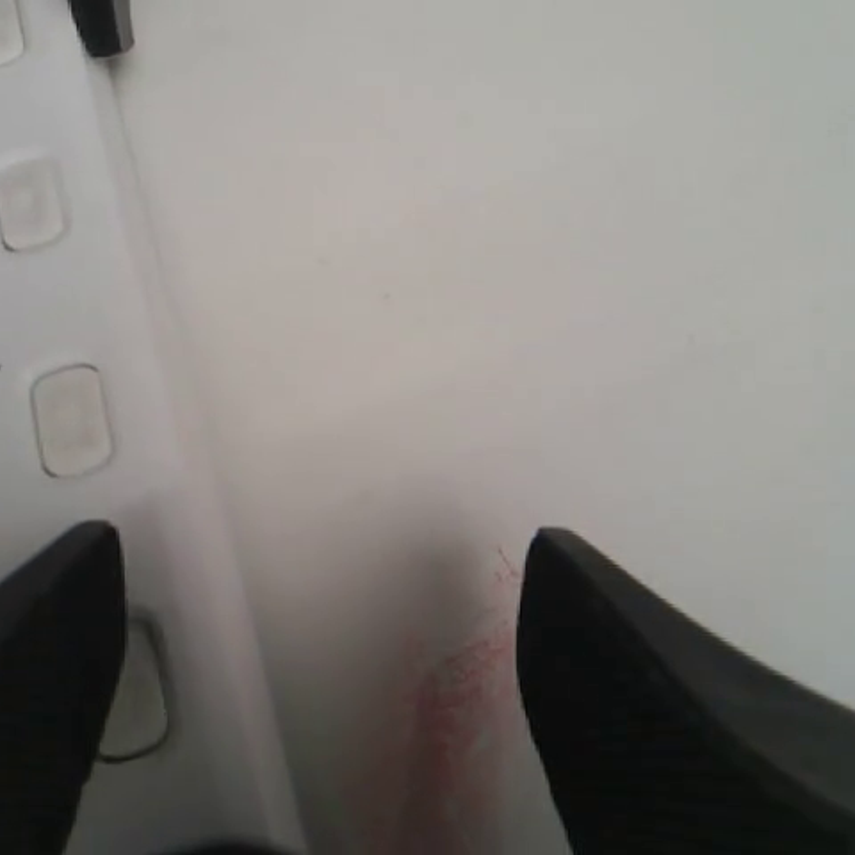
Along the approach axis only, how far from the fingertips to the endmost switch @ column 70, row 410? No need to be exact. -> That'd be 32 mm.
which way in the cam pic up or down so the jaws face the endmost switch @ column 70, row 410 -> Move the hand up.
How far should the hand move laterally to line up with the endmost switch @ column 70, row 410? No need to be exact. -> Should be 40 mm left.
